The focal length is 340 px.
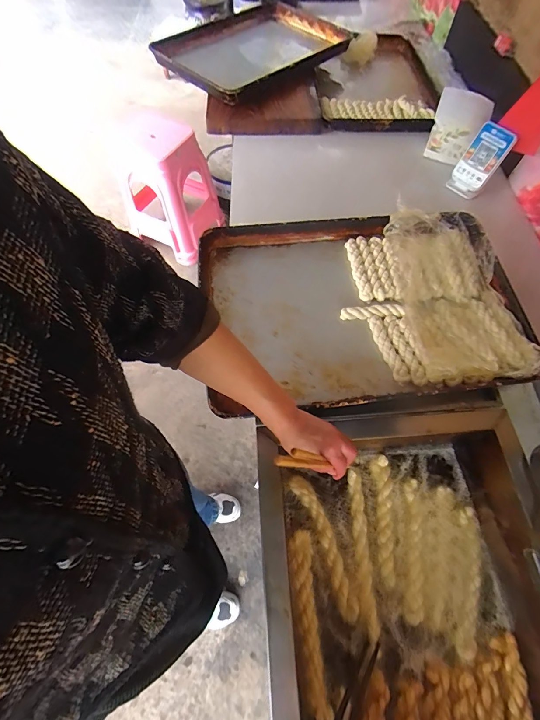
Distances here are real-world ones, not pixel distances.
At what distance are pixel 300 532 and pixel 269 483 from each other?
0.478 feet

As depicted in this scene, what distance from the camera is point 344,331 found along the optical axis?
671 mm

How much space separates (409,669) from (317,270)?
28.72 inches

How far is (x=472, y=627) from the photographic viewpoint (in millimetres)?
541

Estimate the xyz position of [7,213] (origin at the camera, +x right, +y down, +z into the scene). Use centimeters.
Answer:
(-13.0, -7.3, 17.9)

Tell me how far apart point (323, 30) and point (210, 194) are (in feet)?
2.778

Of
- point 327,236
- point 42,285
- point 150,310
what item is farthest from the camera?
point 327,236

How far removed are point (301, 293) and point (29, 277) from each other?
0.575 meters

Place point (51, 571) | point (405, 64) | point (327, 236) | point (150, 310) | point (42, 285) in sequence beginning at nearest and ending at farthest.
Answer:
point (51, 571) → point (42, 285) → point (150, 310) → point (327, 236) → point (405, 64)

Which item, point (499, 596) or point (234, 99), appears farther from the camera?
point (234, 99)

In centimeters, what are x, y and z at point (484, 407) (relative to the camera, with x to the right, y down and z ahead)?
(39.1, 8.7, 59.8)

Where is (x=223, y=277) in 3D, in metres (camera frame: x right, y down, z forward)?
(-0.094, -0.169, 0.714)

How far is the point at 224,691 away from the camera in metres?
1.019

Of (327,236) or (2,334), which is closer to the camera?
(2,334)

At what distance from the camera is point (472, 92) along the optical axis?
2.957 ft

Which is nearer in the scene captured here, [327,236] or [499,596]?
[499,596]

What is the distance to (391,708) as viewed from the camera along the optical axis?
485mm

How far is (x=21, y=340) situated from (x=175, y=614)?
362 mm

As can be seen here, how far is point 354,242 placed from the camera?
2.428 feet

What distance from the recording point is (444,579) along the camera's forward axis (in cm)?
57.4

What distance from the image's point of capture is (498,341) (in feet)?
2.047

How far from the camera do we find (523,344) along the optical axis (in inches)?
23.63

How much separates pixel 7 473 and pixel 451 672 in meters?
0.699
